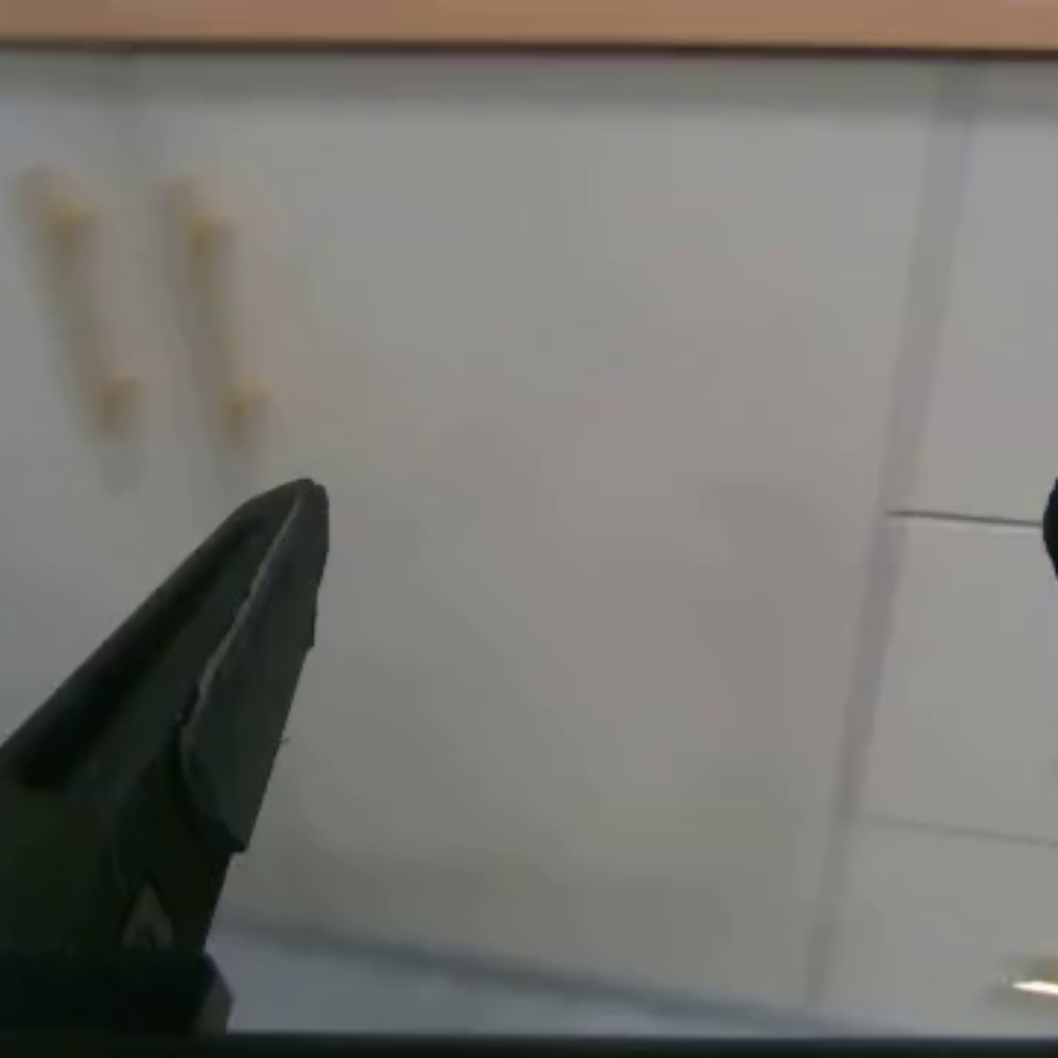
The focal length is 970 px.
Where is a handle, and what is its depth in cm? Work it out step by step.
Position in the image: (60, 210)
Endpoints: (49, 167), (119, 425)
Apparent size = sqrt((119 - 49)**2 + (425 - 167)**2) = 267 px
Actual size ~ 14.8 cm
Distance from the camera = focal length * actual size / apparent size = 970 * 14.8 / 267 = 53.8 cm
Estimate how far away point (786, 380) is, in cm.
48.8
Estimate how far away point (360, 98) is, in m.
0.451
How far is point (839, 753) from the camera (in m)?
0.620
